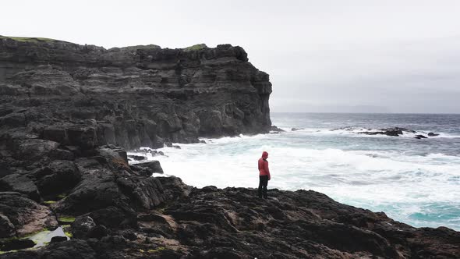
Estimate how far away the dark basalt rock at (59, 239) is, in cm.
797.7
